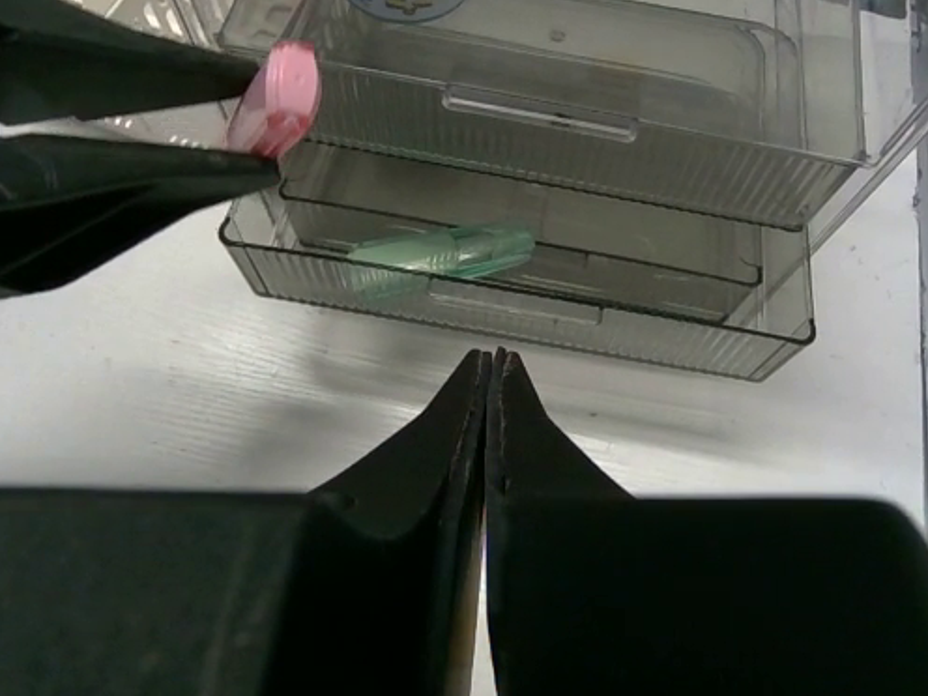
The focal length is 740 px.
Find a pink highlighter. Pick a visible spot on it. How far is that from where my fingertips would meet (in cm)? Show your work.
Where the fingertips would meet: pixel (493, 369), depth ≈ 14.9 cm
Pink highlighter: pixel (275, 109), depth ≈ 19.2 cm
Ahead = object depth − fingertip depth = 19.2 − 14.9 = 4.3 cm
Right of the fingertips ≈ -5.9 cm
Down from the fingertips ≈ -6.3 cm
Distance = √(ahead² + right² + down²) = √(4.3² + (-5.9)² + (-6.3)²) = 9.6 cm
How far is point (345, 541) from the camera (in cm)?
4.0
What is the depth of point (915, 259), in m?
0.439
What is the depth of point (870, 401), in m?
0.395
